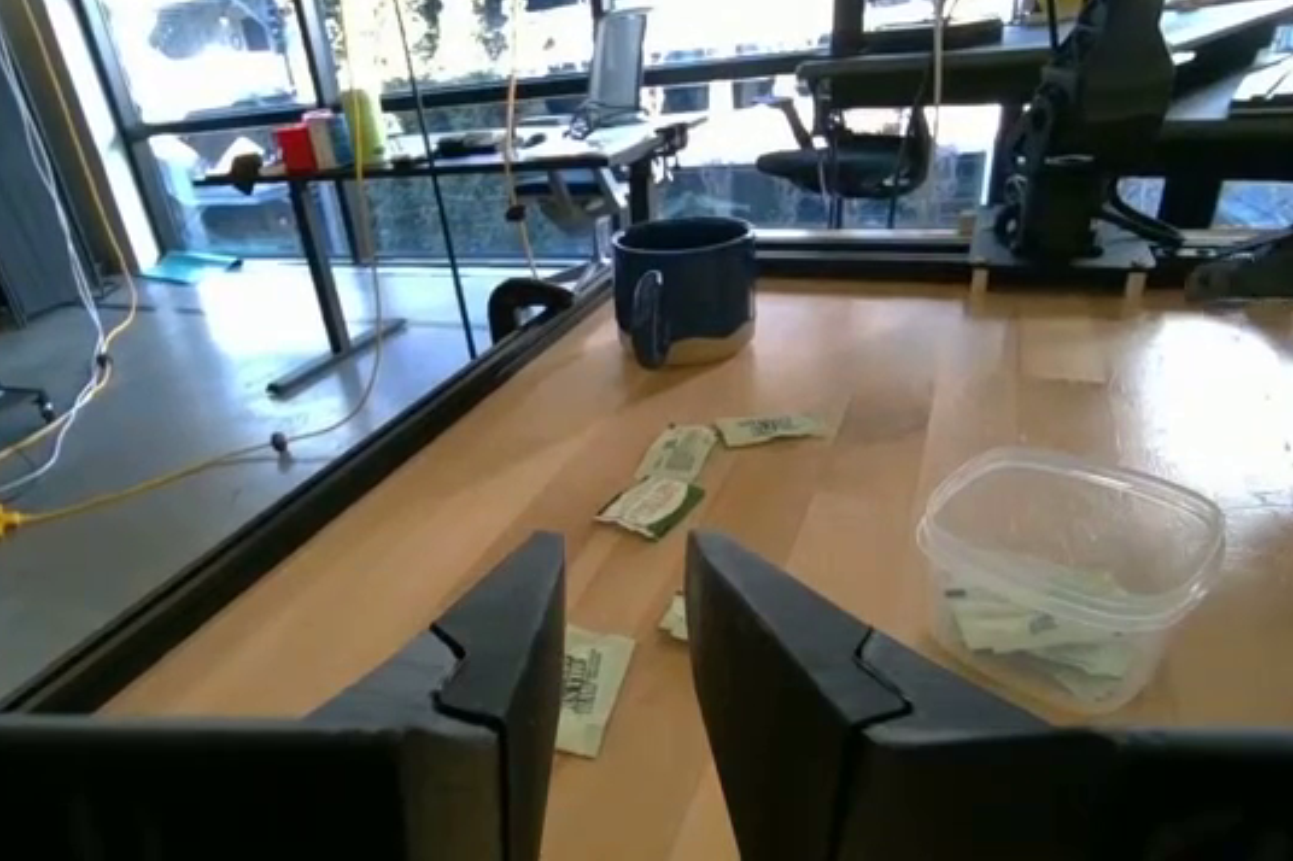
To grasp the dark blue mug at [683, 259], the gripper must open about 10.1 centimeters.
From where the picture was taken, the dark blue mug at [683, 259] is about 53.2 centimeters away.
